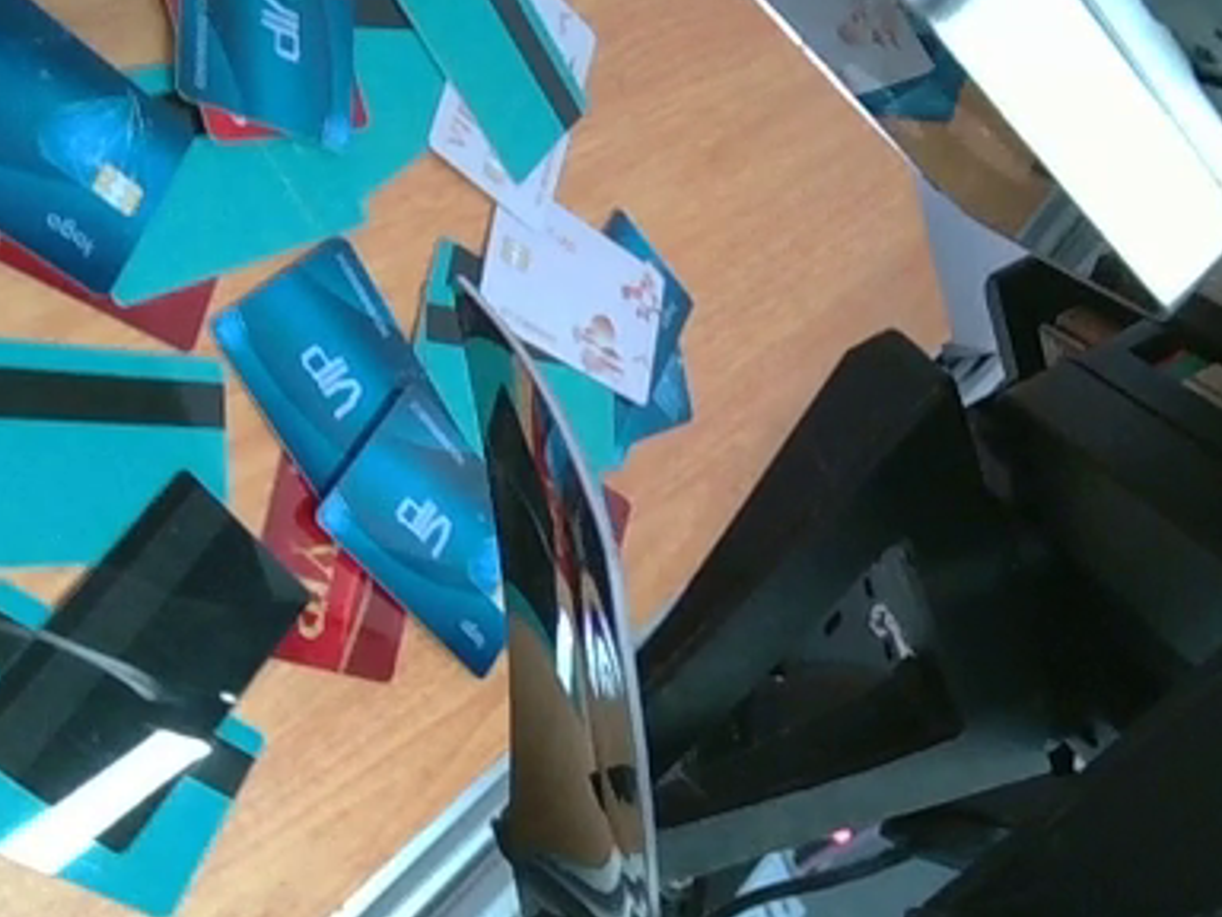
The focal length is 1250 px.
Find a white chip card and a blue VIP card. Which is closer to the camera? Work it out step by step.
White chip card: at (571, 291), depth ≈ 43.9 cm
Blue VIP card: at (265, 55), depth ≈ 33.9 cm
Comparison: 33.9 < 43.9
Answer: blue VIP card
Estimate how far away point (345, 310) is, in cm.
36.3
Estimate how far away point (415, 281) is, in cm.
38.7
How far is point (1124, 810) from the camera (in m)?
0.098
